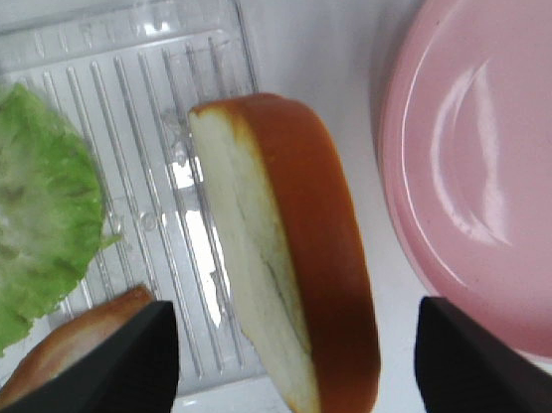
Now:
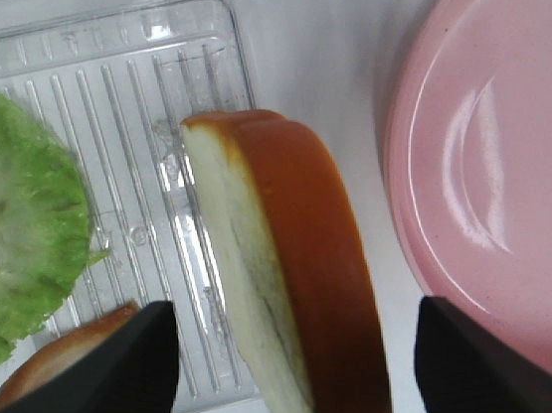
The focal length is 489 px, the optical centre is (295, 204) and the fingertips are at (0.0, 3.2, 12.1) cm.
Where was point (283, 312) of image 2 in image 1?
[285, 269]
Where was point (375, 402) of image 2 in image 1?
[365, 350]
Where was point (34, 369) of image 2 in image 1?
[49, 348]
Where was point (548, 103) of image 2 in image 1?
[534, 94]
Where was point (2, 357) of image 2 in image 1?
[21, 335]
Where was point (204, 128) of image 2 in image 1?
[212, 111]
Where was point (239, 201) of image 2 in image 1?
[244, 174]
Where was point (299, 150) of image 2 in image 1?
[299, 124]
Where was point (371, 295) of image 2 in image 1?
[362, 257]
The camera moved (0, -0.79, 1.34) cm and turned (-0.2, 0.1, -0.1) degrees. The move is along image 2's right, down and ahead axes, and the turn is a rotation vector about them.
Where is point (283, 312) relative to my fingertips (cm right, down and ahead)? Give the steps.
In image 1: (285, 269)
Lens distortion: small
Corrected for the turn = (285, 269) rotated by (0.2, -0.1, 0.1) degrees = (284, 267)
Disparity in y = 267 − 312 = -45 px
Pixels from centre = 267 − 204 = 63 px
Depth = (focal length × move down − pixels from centre × move ahead) / disparity = (489 × (-0.79) − 63 × 1.34) / (-45) = (-386.31 − 84.42) / (-45) = -470.73 / (-45) = 10.5 cm
Right of the camera = (x − centre x) × depth / focal length = (283 − 295) × 10.5 / 489 = -0.3 cm
Down from the camera = (y − centre y) × depth / focal length = (312 − 204) × 10.5 / 489 = 2.3 cm
From the fingertips = (right, down, depth) − fingertips = (-0.3, 2.3, 10.5) − (0.0, 3.2, 12.1) = (-0.3, -0.9, -1.6) cm
Between the fingers? maybe
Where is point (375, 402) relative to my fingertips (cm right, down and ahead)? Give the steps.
In image 1: (365, 350)
Lens distortion: small
Corrected for the turn = (365, 350) rotated by (0.2, -0.1, 0.1) degrees = (364, 348)
Disparity in y = 348 − 402 = -54 px
Pixels from centre = 348 − 204 = 144 px
Depth = (focal length × move down − pixels from centre × move ahead) / disparity = (489 × (-0.79) − 144 × 1.34) / (-54) = (-386.31 − 192.96) / (-54) = -579.27 / (-54) = 10.7 cm
Right of the camera = (x − centre x) × depth / focal length = (375 − 295) × 10.7 / 489 = 1.8 cm
Down from the camera = (y − centre y) × depth / focal length = (402 − 204) × 10.7 / 489 = 4.3 cm
From the fingertips = (right, down, depth) − fingertips = (1.8, 4.3, 10.7) − (0.0, 3.2, 12.1) = (1.8, 1.1, -1.4) cm
Between the fingers? yes
